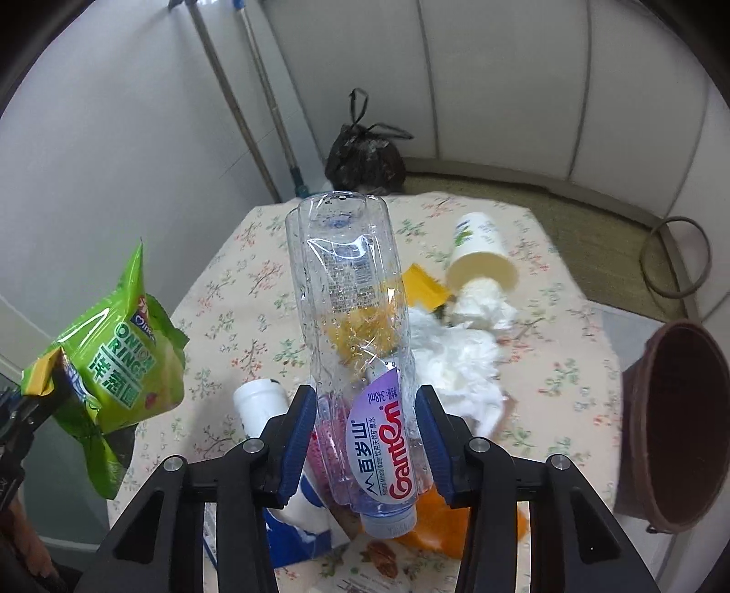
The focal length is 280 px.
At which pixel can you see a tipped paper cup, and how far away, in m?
[479,256], 0.232 m

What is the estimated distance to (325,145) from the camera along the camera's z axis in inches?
30.67

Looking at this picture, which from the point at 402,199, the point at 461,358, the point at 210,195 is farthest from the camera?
the point at 210,195

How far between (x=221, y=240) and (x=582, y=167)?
0.94 meters

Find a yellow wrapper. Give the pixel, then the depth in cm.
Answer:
(422,285), 26.2 cm

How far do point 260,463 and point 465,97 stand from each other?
777 millimetres

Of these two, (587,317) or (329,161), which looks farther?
(329,161)

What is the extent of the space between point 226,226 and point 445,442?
0.60 metres

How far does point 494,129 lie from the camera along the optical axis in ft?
1.82

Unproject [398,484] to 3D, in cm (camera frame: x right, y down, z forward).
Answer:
(1.3, 6.6, 9.9)

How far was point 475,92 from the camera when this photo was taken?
0.48 metres

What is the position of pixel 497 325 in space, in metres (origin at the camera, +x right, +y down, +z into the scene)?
(0.117, 0.005, 0.235)

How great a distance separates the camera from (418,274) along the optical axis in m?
0.27

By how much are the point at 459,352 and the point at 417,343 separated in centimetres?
3.2

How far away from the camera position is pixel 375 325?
107mm

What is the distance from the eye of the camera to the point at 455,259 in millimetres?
241

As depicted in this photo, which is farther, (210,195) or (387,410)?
(210,195)

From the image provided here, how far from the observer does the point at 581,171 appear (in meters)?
0.53

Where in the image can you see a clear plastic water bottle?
[354,319]

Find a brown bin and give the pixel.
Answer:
(680,434)

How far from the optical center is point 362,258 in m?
0.10
